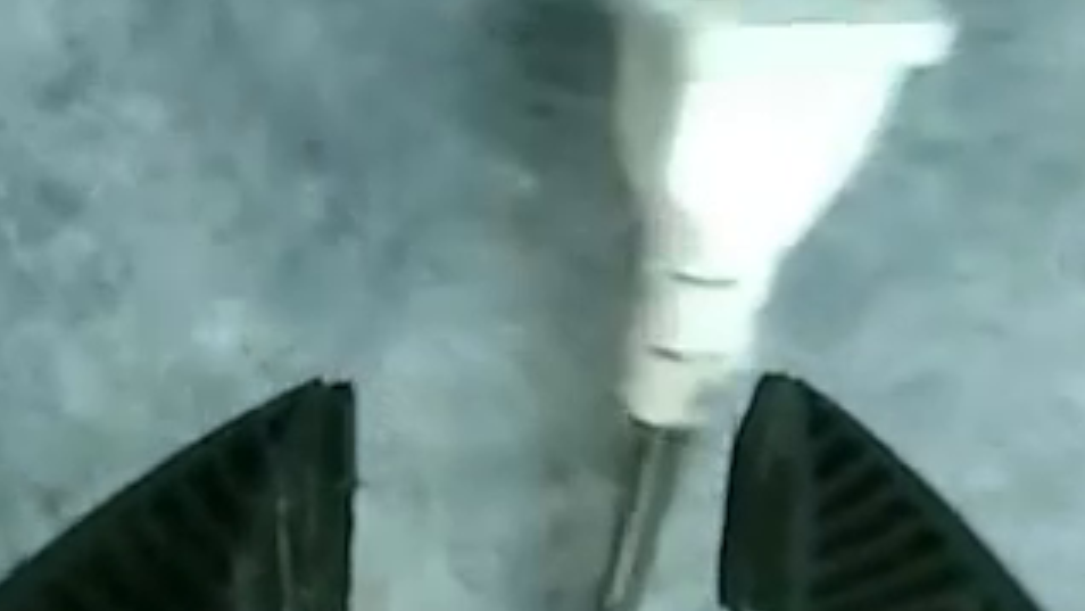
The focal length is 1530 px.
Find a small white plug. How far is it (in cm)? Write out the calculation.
Position in the image: (769, 59)
Opposite edges: (616, 112), (892, 104)
Span in the image = √((892 − 616)² + (112 − 104)²) = 276 px
Actual span ≈ 2.0 cm
Distance = focal length × actual span / span in the image = 1530 × 2.0 / 276 = 11.1 cm
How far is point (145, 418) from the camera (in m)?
0.127
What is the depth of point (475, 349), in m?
0.127
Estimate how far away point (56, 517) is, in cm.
13.0
